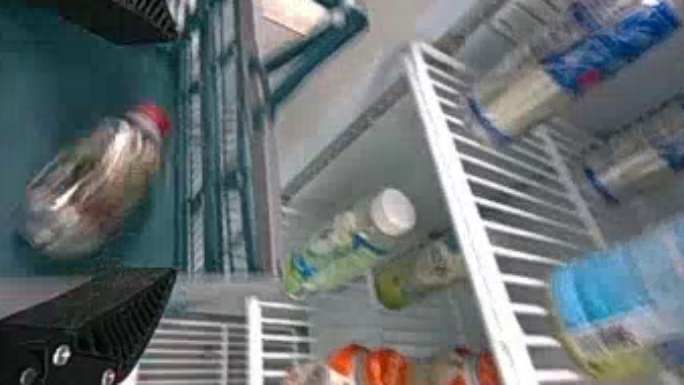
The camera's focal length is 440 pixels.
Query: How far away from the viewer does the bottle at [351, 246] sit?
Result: 40.9 centimetres
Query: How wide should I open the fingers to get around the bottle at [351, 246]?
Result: 5.6 centimetres
